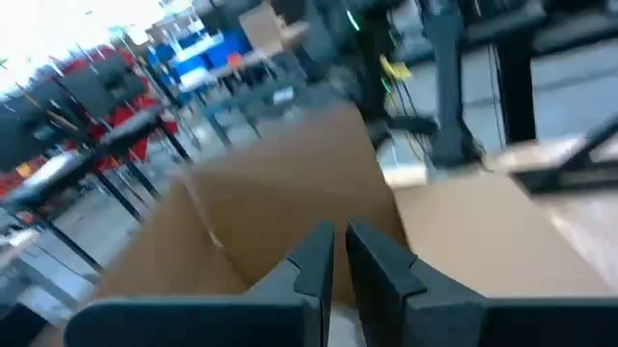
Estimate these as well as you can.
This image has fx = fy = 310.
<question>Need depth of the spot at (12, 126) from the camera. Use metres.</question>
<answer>2.5m</answer>
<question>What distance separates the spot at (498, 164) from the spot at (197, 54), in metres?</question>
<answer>2.9m</answer>
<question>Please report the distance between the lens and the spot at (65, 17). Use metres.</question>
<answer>3.2m</answer>
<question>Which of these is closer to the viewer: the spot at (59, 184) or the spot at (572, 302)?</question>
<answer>the spot at (572, 302)</answer>
